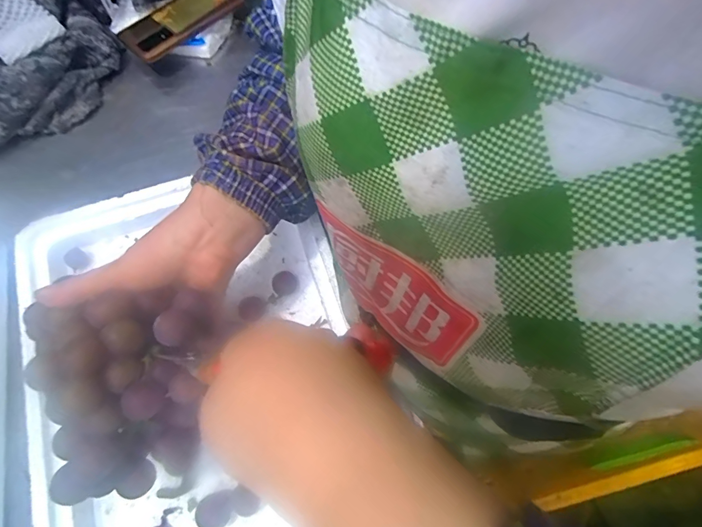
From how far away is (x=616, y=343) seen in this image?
13.3cm

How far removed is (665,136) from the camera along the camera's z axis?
4.25 inches

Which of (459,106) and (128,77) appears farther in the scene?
(128,77)

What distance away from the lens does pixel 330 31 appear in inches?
6.29

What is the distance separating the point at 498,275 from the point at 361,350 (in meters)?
0.073

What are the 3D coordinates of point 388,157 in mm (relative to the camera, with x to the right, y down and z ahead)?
(17, -48, 174)

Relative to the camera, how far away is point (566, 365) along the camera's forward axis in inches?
6.07

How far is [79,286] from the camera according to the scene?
0.853 feet

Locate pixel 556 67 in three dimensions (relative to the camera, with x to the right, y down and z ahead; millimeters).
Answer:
(64, -61, 119)

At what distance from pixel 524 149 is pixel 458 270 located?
69 mm

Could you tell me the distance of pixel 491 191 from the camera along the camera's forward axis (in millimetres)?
149

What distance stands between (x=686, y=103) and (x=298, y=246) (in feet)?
1.138

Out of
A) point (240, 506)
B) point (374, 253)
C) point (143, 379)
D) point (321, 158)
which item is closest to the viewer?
point (321, 158)

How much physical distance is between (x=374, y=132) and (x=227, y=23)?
19.23 inches

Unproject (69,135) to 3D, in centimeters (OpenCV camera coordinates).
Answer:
(-35.4, -16.0, 48.4)

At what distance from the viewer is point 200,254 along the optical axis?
0.914ft

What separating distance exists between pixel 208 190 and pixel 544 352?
0.239 m

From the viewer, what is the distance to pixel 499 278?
16.6cm

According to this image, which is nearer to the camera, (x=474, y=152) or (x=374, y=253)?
(x=474, y=152)

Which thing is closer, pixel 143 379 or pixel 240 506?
pixel 143 379

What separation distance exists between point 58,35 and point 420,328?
55.5cm

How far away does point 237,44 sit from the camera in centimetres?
55.4

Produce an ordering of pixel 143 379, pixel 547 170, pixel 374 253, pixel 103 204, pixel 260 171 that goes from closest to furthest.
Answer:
pixel 547 170, pixel 374 253, pixel 143 379, pixel 260 171, pixel 103 204
